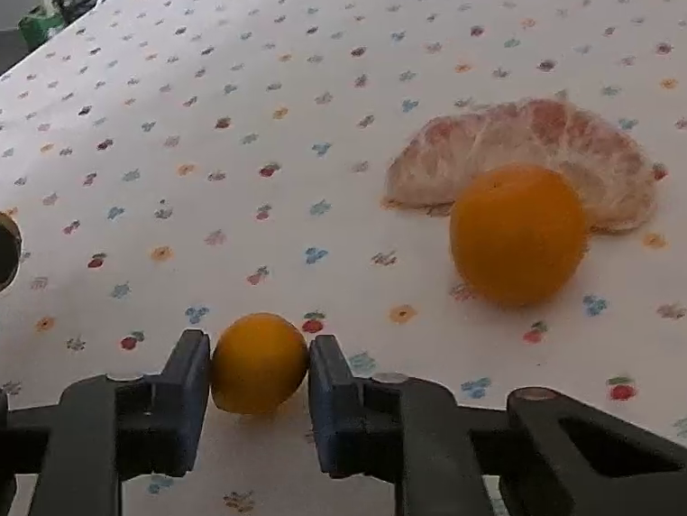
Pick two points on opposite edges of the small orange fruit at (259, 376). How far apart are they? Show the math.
Actual size: about 2.1 cm
Edges: (259, 313), (259, 417)
Size in the image = 417 - 313 = 104 px
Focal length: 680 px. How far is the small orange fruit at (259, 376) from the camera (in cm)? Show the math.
Distance = focal length * actual size / size in the image = 680 * 2.1 / 104 = 13.7 cm
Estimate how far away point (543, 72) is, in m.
0.258
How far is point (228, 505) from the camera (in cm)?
15.0
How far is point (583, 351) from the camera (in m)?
0.156
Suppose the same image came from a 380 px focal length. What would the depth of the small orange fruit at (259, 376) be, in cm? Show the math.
Distance = focal length * actual size / size in the image = 380 * 2.1 / 104 = 7.7 cm
